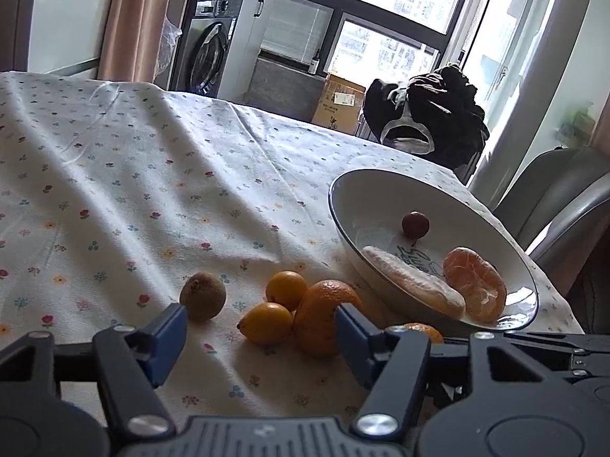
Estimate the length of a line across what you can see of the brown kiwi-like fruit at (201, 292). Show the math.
Real size ≈ 2.5 cm
Endpoints: (191, 276), (215, 315)
Apparent size = √((215 - 191)² + (315 - 276)²) = 46 px
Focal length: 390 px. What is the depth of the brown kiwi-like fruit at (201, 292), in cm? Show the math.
Distance from the camera = focal length · real size / apparent size = 390 · 2.5 / 46 = 21.2 cm
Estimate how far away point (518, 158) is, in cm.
113.1
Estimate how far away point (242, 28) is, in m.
2.126
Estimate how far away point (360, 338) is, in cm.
11.0
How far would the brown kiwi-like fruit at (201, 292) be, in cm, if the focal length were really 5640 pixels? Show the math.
Distance from the camera = focal length · real size / apparent size = 5640 · 2.5 / 46 = 306.5 cm
